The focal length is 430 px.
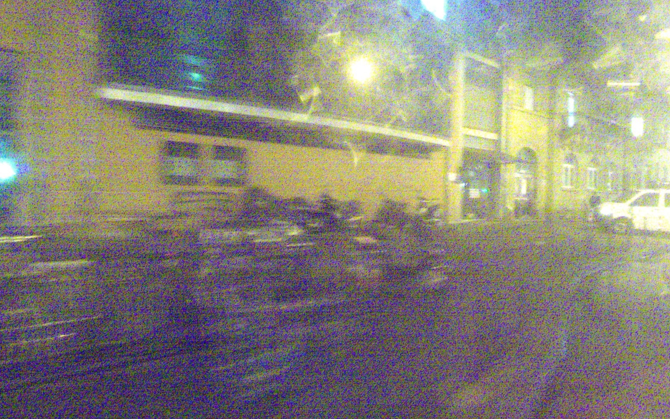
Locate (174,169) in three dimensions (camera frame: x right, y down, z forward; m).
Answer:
(-4.07, -0.99, 11.08)

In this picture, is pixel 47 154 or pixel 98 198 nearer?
pixel 47 154

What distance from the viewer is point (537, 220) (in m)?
18.2

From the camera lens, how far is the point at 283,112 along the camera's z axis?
11.7m

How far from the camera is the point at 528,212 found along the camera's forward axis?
876 inches

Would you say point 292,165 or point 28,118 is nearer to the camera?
point 28,118

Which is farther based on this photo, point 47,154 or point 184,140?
point 184,140

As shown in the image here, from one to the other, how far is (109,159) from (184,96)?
219 centimetres

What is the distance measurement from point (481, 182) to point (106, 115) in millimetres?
15106

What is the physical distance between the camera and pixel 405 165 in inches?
629

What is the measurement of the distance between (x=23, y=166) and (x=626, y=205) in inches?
799

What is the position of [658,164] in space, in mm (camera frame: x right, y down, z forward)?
(25651, -3442, 33626)

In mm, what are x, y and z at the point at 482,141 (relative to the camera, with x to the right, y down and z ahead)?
(6735, -2981, 19509)

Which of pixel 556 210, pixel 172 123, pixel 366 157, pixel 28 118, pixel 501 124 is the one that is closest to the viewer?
pixel 28 118

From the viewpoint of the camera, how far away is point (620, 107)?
28.6m

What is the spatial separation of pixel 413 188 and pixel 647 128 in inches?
935

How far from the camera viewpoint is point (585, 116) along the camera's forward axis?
24271mm

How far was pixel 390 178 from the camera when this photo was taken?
15.5 metres

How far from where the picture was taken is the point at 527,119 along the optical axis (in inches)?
832

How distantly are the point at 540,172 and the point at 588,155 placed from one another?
15.8 ft

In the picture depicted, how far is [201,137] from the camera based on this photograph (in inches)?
443

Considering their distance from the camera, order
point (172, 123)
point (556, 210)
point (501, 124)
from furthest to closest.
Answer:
point (556, 210) → point (501, 124) → point (172, 123)

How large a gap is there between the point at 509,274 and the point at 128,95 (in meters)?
8.79
